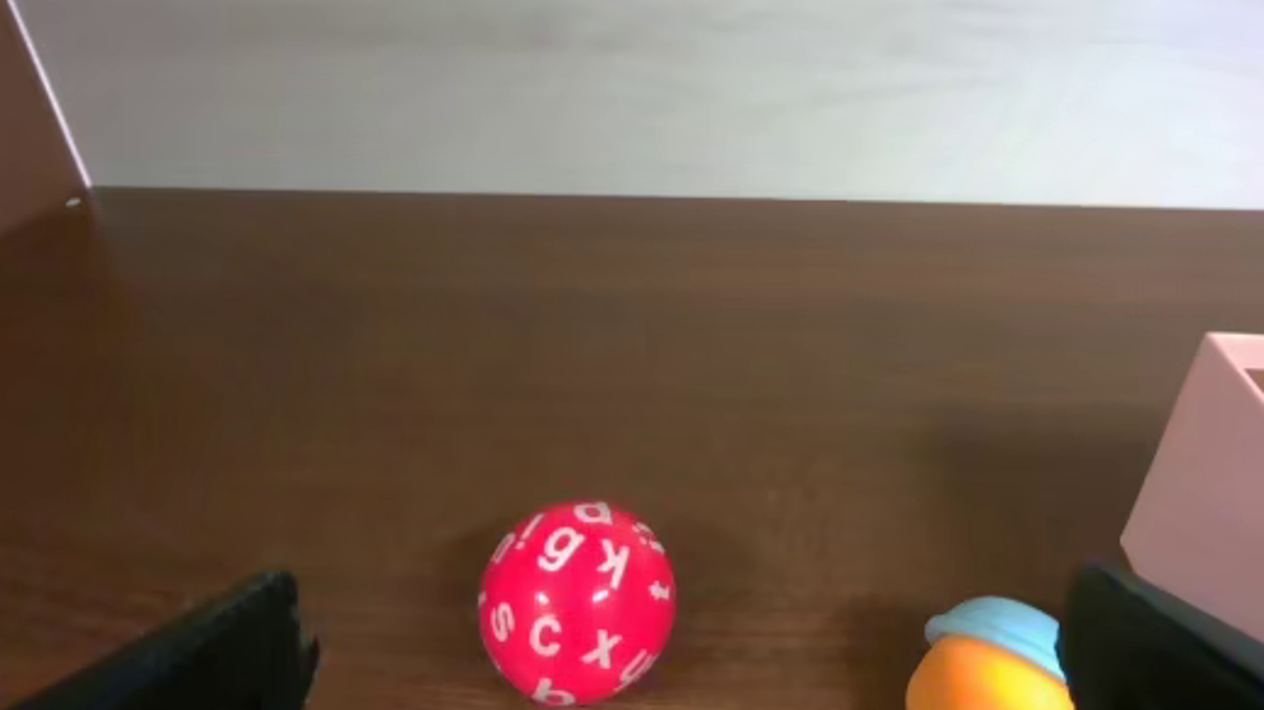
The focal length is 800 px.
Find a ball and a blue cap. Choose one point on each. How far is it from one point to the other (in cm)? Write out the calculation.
Ball: pixel (579, 579), depth ≈ 23.9 cm
Blue cap: pixel (996, 620), depth ≈ 23.5 cm
Offset across the image ≈ 12.5 cm
Depth offset = 23.9 - 23.5 = 0.4 cm
Straight-line distance = √(offset across the image² + depth offset²) = √(12.5² + 0.4²) = 12.5 cm
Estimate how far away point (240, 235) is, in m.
0.58
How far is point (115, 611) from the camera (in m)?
0.30
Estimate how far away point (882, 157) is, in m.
0.60
